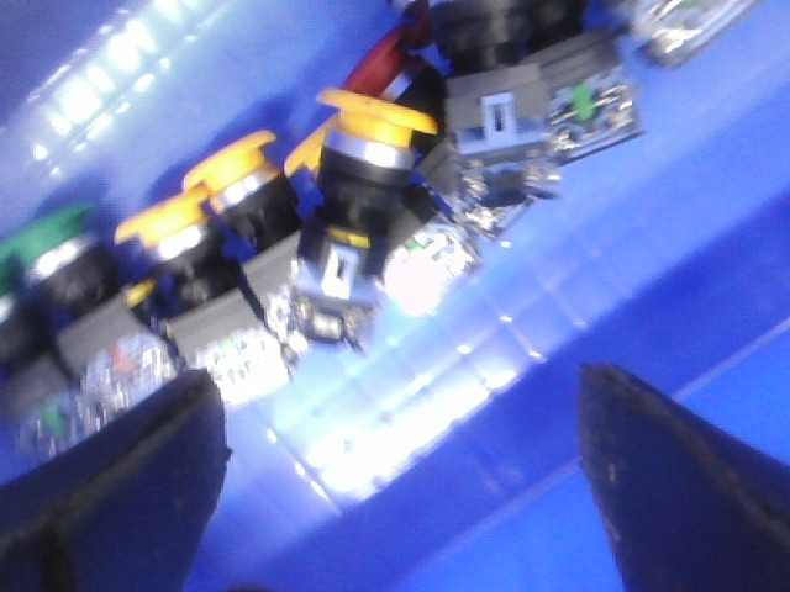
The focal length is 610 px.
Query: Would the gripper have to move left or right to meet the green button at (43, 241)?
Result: Left.
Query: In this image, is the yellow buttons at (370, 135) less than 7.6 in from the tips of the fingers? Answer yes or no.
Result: Yes.
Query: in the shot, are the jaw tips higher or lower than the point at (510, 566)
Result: Higher.
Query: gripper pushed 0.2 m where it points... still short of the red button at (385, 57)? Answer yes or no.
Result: No.
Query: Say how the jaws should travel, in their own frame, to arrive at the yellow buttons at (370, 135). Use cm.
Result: 0.6 cm left, 4.6 cm up and 8.5 cm forward.
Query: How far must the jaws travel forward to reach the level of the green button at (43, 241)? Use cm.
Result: 11.2 cm.
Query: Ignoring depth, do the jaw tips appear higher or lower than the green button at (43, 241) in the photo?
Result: Lower.
